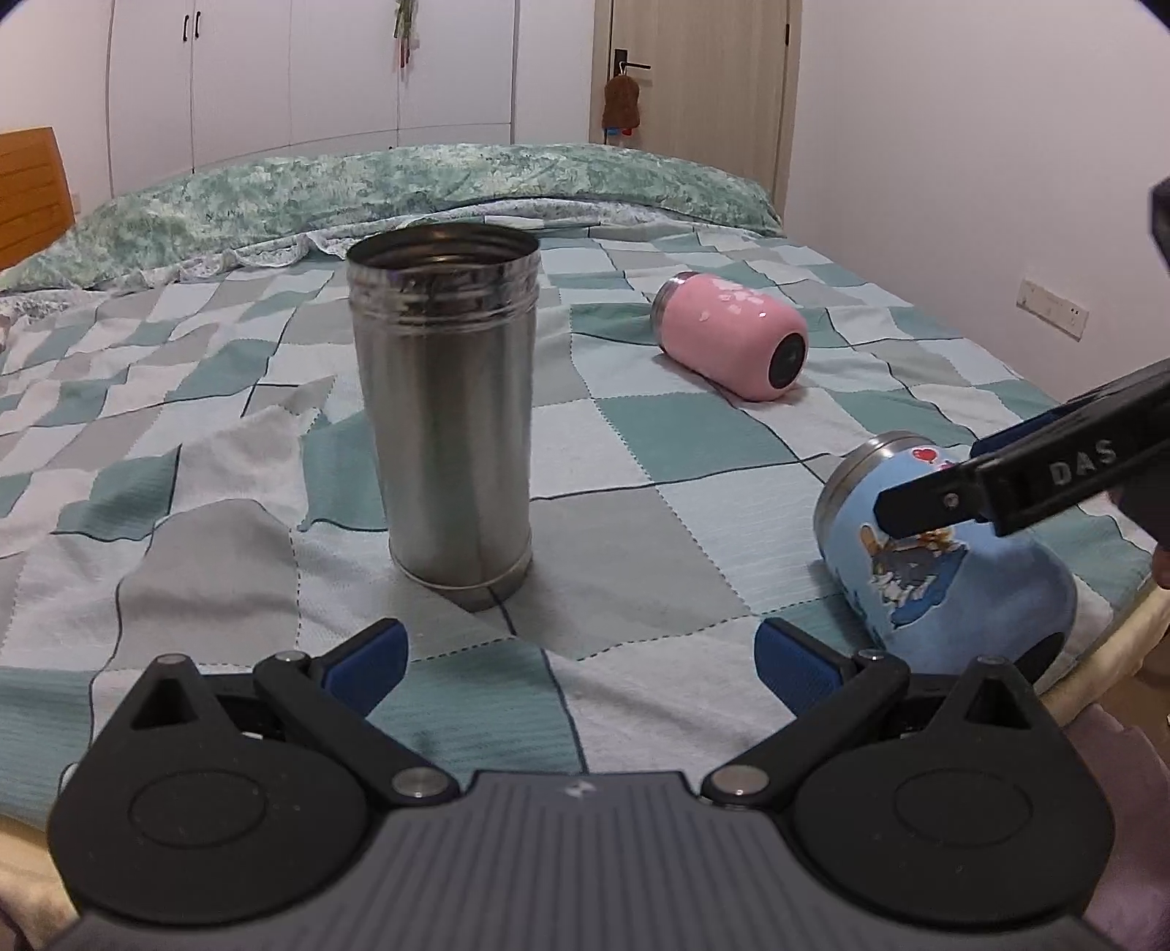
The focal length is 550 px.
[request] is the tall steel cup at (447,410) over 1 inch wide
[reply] Yes
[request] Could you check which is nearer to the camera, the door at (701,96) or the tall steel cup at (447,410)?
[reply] The tall steel cup
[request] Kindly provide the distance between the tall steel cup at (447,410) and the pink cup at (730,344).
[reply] 10.7 inches
